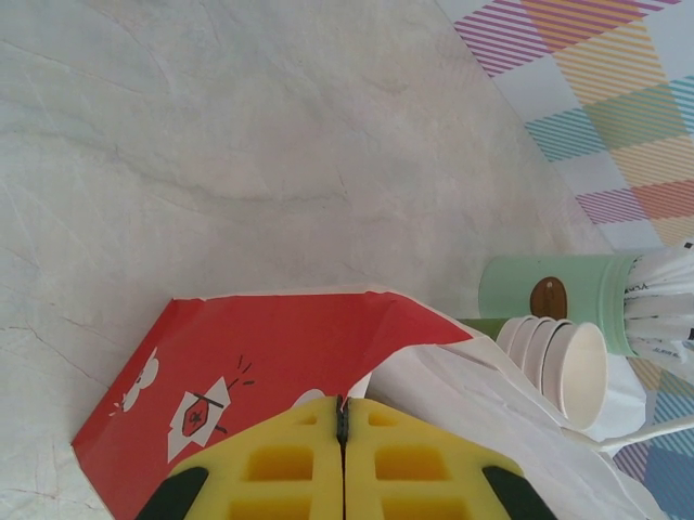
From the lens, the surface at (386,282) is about 424 millimeters away.
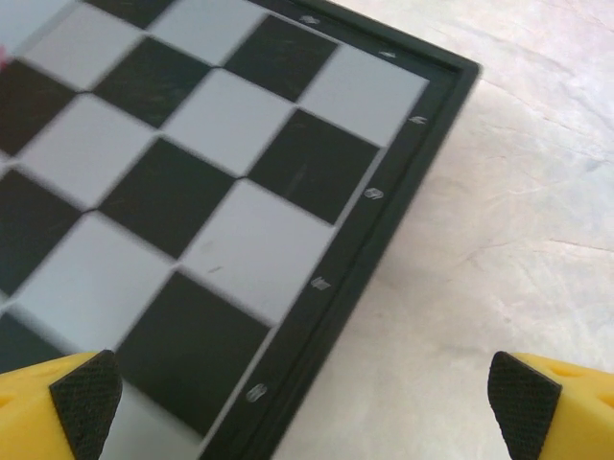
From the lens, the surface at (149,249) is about 130 millimeters away.
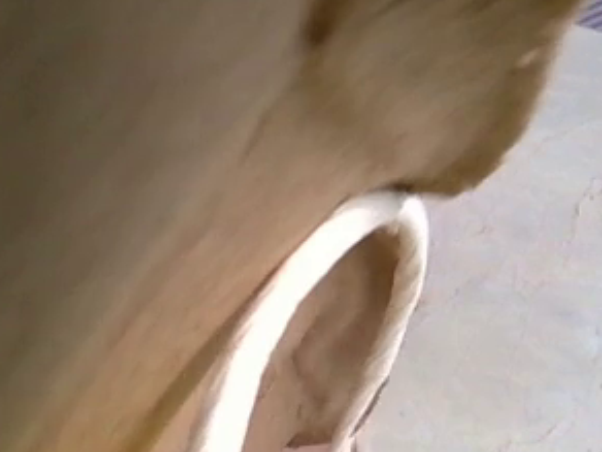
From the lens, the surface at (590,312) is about 510 millimeters away.
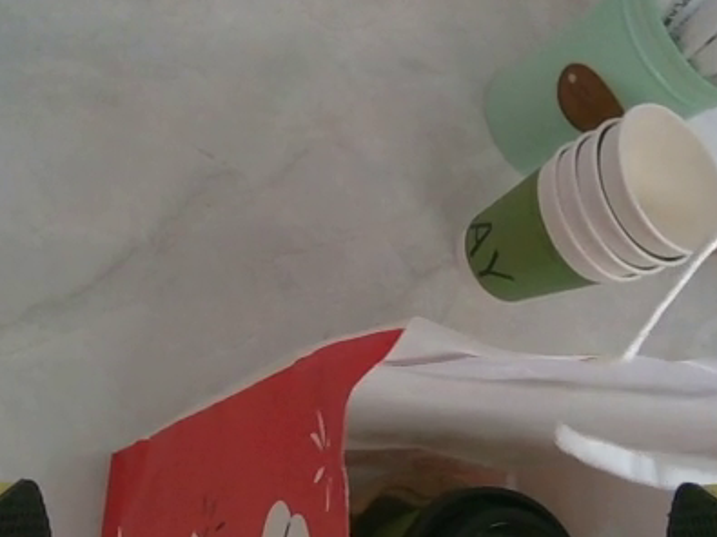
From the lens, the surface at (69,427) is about 343 millimeters away.
